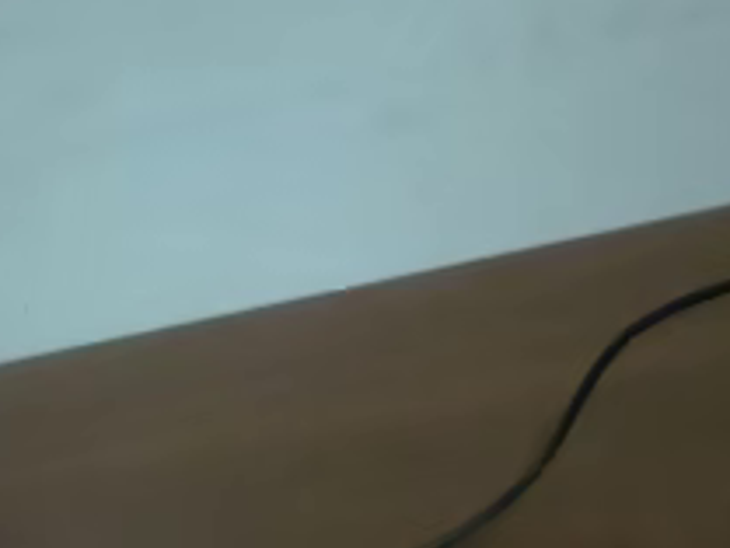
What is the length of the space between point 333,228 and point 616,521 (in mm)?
282

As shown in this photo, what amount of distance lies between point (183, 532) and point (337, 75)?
0.26 metres

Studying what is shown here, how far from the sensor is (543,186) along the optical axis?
0.64 meters

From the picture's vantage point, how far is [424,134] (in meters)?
0.63

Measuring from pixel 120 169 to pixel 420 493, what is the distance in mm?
287

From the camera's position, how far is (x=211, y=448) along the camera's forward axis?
0.57m

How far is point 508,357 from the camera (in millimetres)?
564

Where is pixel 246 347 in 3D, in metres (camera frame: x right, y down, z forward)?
(-0.069, 0.042, 0.654)

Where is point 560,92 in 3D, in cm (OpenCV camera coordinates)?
(10.5, -9.8, 61.4)

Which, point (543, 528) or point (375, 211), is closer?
point (543, 528)

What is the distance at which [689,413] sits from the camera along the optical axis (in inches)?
19.03

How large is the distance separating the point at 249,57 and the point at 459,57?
0.377ft

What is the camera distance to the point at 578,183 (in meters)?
0.64

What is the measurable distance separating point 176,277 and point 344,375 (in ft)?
0.49

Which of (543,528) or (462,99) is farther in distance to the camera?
(462,99)

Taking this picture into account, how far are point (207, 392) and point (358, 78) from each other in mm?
191

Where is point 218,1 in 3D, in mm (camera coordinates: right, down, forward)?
(-80, -148, 611)

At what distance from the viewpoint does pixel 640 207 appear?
0.64 m

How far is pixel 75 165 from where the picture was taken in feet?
2.18

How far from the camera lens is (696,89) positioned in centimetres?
60.6
